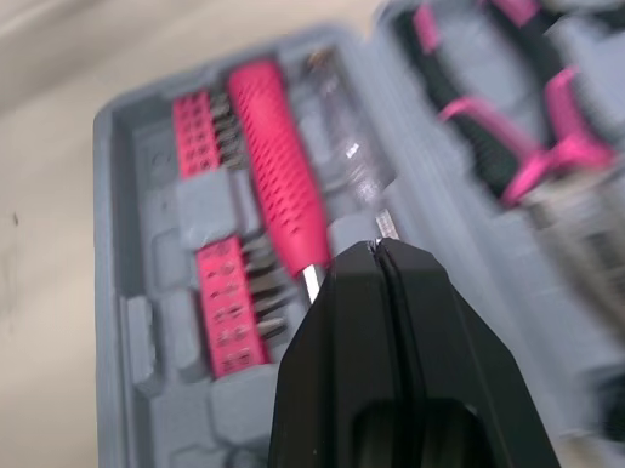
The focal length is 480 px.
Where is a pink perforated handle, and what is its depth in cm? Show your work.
Position in the image: (284, 181)
Edges: (252, 174), (306, 159)
Apparent size = sqrt((306 - 252)^2 + (174 - 159)^2) = 56 px
True size ≈ 2.2 cm
Depth = focal length * true size / apparent size = 480 * 2.2 / 56 = 18.9 cm
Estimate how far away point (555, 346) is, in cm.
13.3
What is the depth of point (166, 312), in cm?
16.3
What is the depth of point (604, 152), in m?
0.161
